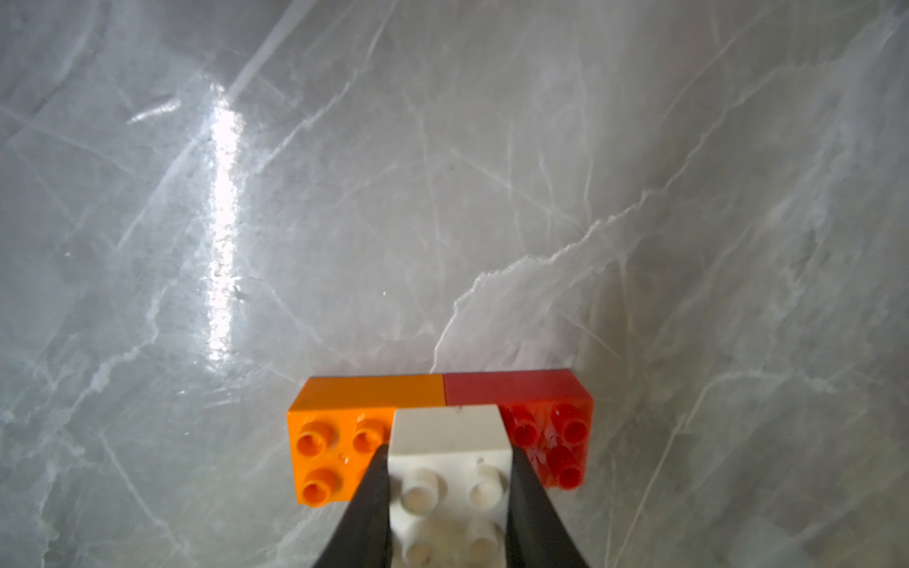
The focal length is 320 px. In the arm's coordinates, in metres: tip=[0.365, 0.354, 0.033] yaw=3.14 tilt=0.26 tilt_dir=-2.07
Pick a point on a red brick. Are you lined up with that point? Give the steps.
Red brick: pixel (552, 433)
Where the gripper would land: (453, 464)
Gap right in the image ≈ 0.033 m
Gap up in the image ≈ 0.003 m
Image right, in the arm's axes = (cos(yaw), sin(yaw)) = (cos(3.14), sin(3.14)) = (-1.000, 0.002)
Image up, in the arm's axes = (-sin(yaw), cos(yaw)) = (-0.002, -1.000)
Move = gap right × image right + gap up × image up = 0.033 × (-1.000, 0.002) + 0.003 × (-0.002, -1.000) = (-0.033, -0.003) m
New position = tip + move = (0.365, 0.354) + (-0.033, -0.003) = (0.332, 0.351) m
Distance to move = √((-0.033)² + (-0.003)²) = 0.033 m
Lined up (within 0.02 m)? 0.033 ≥ 0.02, so no
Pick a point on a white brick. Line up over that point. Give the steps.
White brick: pixel (450, 428)
Where the gripper would land: (453, 464)
Gap right in the image ≈ -0.001 m
Gap up in the image ≈ 0.013 m
Image right, in the arm's axes = (cos(yaw), sin(yaw)) = (cos(3.14), sin(3.14)) = (-1.000, 0.002)
Image up, in the arm's axes = (-sin(yaw), cos(yaw)) = (-0.002, -1.000)
Move = gap right × image right + gap up × image up = -0.001 × (-1.000, 0.002) + 0.013 × (-0.002, -1.000) = (0.001, -0.013) m
New position = tip + move = (0.365, 0.354) + (0.001, -0.013) = (0.366, 0.341) m
Distance to move = √(0.001² + (-0.013)²) = 0.013 m
Lined up to begin with (within 0.02 m)? 0.013 < 0.02, so yes
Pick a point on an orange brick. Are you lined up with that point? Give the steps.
Orange brick: pixel (339, 443)
Where the gripper would land: (453, 464)
Gap right in the image ≈ -0.034 m
Gap up in the image ≈ 0.004 m
Image right, in the arm's axes = (cos(yaw), sin(yaw)) = (cos(3.14), sin(3.14)) = (-1.000, 0.002)
Image up, in the arm's axes = (-sin(yaw), cos(yaw)) = (-0.002, -1.000)
Move = gap right × image right + gap up × image up = -0.034 × (-1.000, 0.002) + 0.004 × (-0.002, -1.000) = (0.034, -0.004) m
New position = tip + move = (0.365, 0.354) + (0.034, -0.004) = (0.399, 0.350) m
Distance to move = √(0.034² + (-0.004)²) = 0.034 m
Lined up (within 0.02 m)? 0.034 ≥ 0.02, so no
